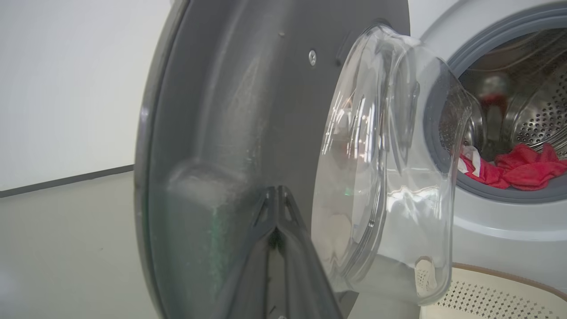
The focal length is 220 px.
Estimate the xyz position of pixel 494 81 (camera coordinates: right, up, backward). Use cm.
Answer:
(62.2, 26.5, -60.4)

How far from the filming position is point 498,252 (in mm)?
453

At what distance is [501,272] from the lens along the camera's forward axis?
456mm

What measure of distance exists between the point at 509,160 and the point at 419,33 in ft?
1.21

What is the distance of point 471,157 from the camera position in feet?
1.58

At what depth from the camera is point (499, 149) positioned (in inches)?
25.75

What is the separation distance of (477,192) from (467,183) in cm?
2.9

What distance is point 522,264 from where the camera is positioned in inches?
17.17

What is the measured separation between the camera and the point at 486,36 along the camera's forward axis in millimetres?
331

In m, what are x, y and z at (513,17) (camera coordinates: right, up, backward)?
(0.357, 0.240, -0.305)

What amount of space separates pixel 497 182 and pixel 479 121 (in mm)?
343

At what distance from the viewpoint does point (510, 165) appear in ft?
1.46

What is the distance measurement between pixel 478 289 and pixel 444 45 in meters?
0.55

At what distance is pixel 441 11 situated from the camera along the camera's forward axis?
0.34 m

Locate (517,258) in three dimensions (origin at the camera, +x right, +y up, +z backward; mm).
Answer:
(506, -191, -438)

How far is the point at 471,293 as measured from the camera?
19.57 inches
